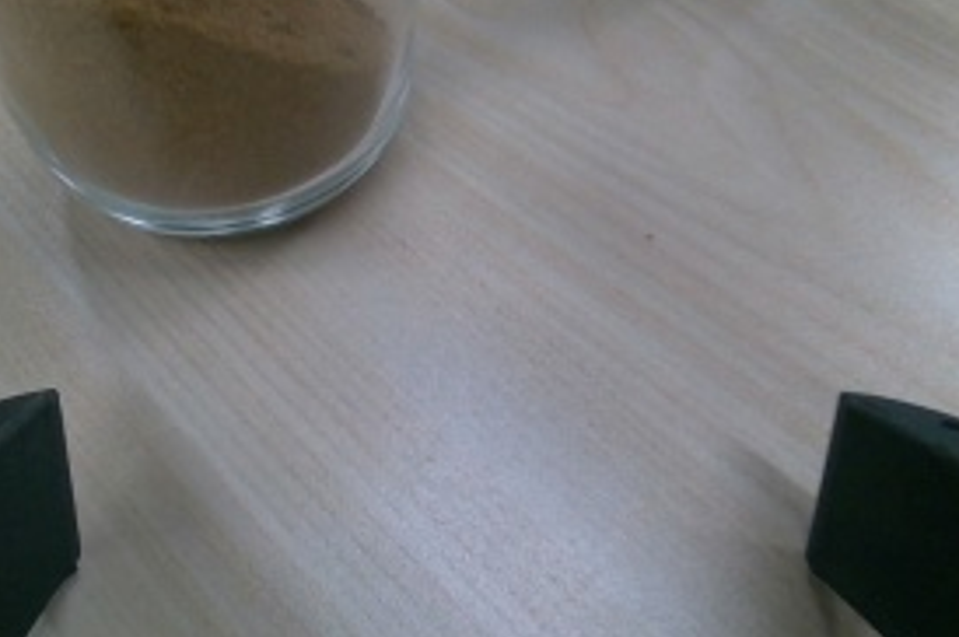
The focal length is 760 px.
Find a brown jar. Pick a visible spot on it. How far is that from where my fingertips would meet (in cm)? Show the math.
Where the fingertips would meet: at (433, 414), depth ≈ 11.2 cm
Brown jar: at (194, 71), depth ≈ 11.9 cm
Forward = object depth − fingertip depth = 11.9 − 11.2 = 0.7 cm
Right of the fingertips ≈ -3.7 cm
Down from the fingertips ≈ -5.3 cm
Distance = √(forward² + right² + down²) = √(0.7² + (-3.7)² + (-5.3)²) = 6.5 cm
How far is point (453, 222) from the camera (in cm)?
16.2
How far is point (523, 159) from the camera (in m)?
0.170
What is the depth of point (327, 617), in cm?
12.6
